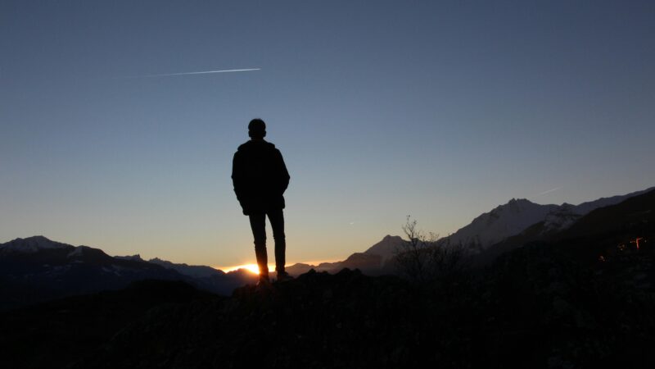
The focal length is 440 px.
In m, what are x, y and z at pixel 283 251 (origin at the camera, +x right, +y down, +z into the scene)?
(-0.95, 1.45, 9.59)

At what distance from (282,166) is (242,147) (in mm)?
969

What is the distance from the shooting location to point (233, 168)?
383 inches

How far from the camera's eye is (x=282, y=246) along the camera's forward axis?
9.60 meters

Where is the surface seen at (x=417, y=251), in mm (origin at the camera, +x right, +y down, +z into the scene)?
(9748, 7255, 48125)

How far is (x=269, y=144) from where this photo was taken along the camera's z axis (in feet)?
32.0

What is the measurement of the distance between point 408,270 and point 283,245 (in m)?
36.4

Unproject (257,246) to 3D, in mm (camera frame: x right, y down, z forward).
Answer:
(-1520, 1342, 9609)

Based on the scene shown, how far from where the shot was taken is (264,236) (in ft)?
31.7

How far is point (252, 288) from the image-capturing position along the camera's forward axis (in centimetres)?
862

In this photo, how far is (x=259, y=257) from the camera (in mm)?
9516

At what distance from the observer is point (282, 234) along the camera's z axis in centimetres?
970

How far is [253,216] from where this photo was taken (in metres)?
9.49

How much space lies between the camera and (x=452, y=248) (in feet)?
187
